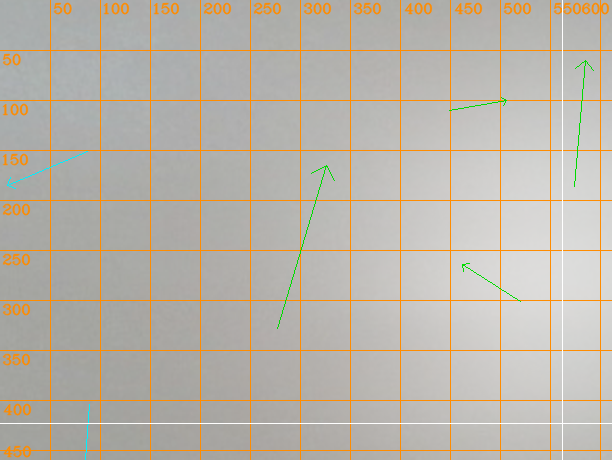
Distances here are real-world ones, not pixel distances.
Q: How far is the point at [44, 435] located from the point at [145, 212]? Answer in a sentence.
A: The distance is about 199 mm.
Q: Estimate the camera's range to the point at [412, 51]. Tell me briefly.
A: About 603 mm.
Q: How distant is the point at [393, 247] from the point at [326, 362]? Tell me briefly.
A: Straight line: 104 mm.
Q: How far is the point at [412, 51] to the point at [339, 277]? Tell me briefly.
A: About 179 mm, straight-line.
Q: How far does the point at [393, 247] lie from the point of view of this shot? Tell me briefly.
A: Estimated at 620 mm.
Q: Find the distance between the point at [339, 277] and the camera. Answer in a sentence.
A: The camera is 625 mm from the point at [339, 277].
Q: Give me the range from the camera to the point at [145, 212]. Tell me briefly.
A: Estimated at 627 mm.
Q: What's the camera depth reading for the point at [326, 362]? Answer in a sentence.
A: The depth is 634 mm.
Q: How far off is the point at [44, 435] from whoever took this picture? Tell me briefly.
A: About 652 mm.
